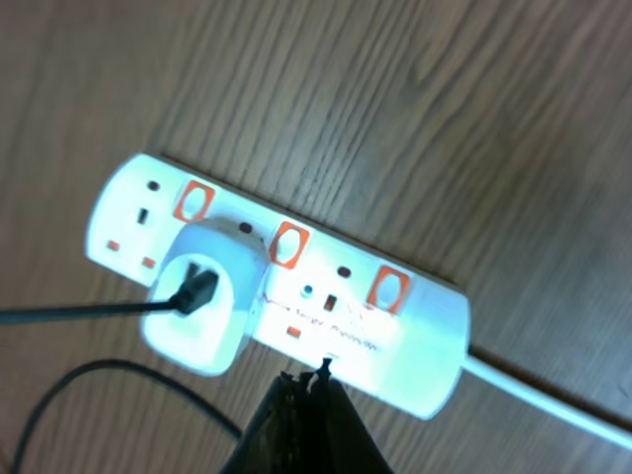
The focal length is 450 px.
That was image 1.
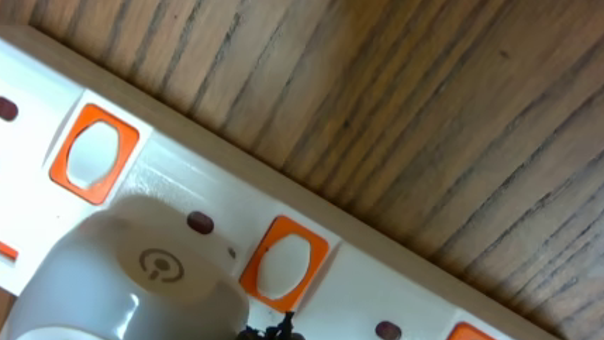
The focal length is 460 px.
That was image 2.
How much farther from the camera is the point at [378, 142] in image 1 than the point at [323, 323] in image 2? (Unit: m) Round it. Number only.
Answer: 0.12
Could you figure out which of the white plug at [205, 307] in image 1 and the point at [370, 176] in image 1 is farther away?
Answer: point at [370, 176] in image 1
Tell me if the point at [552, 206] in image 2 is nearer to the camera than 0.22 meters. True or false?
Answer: true
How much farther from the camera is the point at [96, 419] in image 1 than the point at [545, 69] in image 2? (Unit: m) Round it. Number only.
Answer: 0.17
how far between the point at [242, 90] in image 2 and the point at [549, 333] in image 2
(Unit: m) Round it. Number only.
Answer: 0.12
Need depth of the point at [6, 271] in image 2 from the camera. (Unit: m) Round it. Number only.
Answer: 0.12
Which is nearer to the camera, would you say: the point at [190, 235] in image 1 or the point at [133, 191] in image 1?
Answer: point at [190, 235] in image 1
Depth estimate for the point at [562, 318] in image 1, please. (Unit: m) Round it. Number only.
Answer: 0.23
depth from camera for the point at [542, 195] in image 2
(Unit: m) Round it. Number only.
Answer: 0.12
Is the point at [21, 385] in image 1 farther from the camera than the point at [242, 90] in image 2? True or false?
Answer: true
